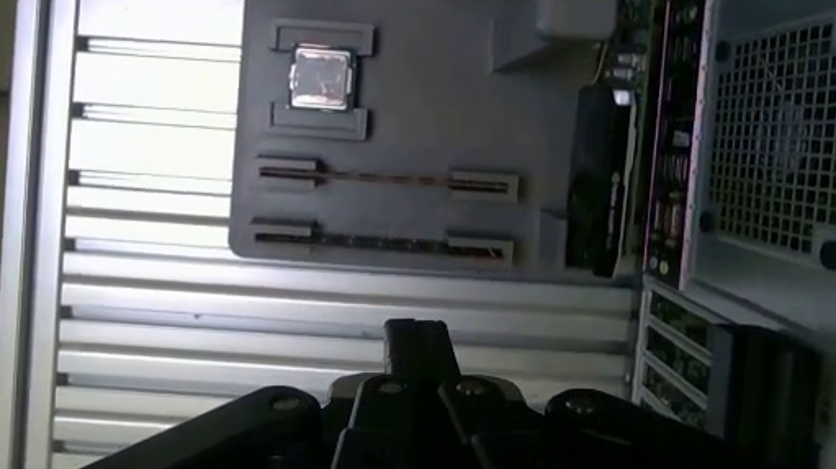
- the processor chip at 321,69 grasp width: 3.4 cm
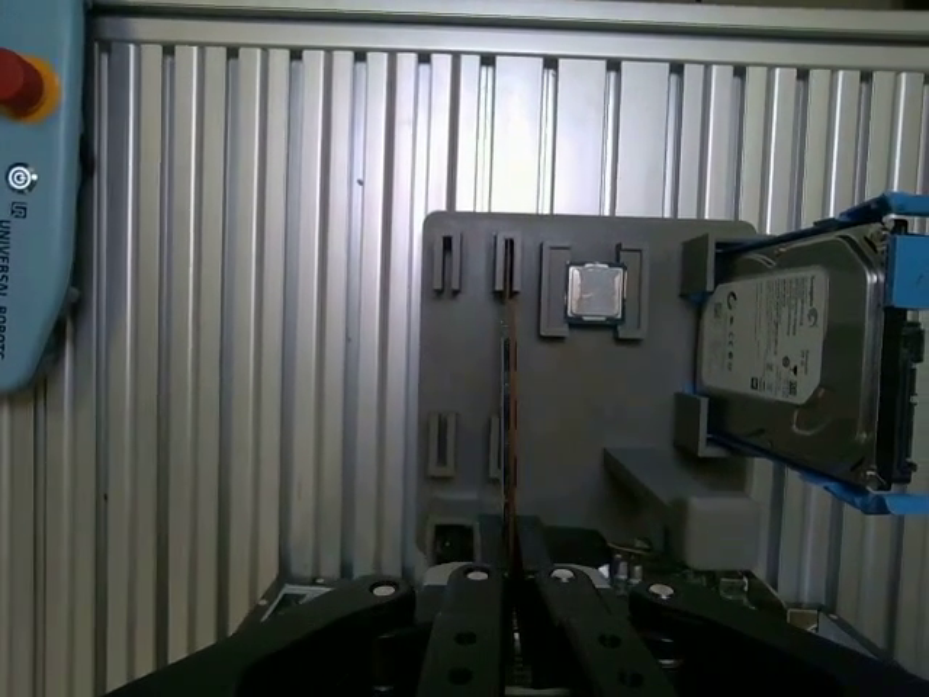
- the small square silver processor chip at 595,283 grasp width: 3.4 cm
